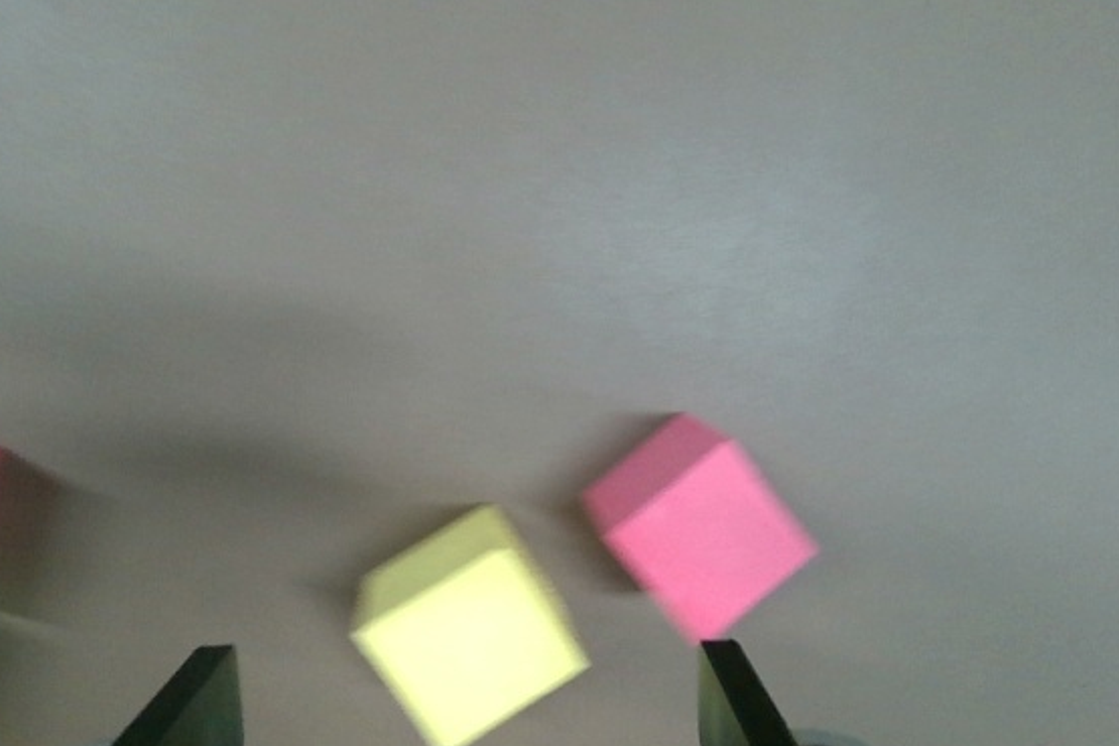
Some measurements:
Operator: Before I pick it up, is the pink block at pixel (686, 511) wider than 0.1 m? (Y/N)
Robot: N.
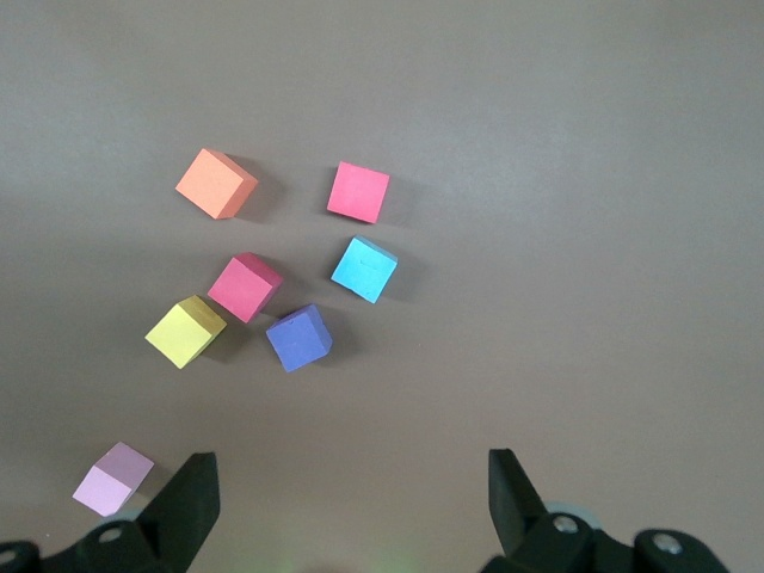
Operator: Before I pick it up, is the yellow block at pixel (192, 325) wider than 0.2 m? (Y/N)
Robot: N.
